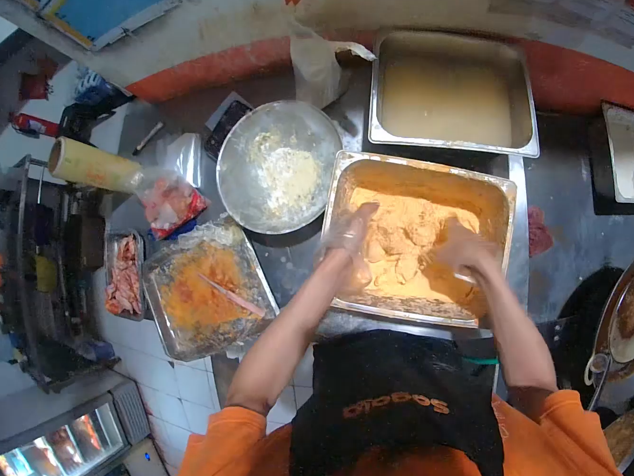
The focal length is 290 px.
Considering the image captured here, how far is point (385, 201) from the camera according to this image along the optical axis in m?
0.582

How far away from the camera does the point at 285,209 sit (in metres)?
0.632

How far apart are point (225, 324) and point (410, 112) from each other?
2.113ft

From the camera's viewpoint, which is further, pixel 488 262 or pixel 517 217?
pixel 517 217

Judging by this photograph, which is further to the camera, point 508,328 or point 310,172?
point 310,172

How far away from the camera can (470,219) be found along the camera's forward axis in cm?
55.8

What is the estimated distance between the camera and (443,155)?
0.572m

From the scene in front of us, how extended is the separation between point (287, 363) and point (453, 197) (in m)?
0.453

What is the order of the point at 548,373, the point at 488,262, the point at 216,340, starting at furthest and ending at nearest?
the point at 216,340, the point at 488,262, the point at 548,373

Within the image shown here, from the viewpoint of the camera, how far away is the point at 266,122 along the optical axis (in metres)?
0.601

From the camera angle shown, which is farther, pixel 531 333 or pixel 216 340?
pixel 216 340

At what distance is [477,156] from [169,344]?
2.979 ft

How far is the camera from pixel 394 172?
552 mm

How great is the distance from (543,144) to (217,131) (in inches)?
38.16

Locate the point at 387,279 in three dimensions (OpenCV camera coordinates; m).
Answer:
(0.138, 0.083, 0.566)

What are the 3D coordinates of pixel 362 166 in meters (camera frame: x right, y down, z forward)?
(0.087, -0.139, 0.551)

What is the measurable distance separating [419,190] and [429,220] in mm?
67

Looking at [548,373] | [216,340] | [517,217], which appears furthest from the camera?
[216,340]

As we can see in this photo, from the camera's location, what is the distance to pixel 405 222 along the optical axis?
54.6 centimetres

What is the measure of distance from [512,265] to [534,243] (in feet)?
0.885

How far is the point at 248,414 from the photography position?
11.23 inches

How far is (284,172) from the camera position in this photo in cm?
64.0

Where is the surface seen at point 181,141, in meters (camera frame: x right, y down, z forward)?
(-0.373, -0.247, 0.691)
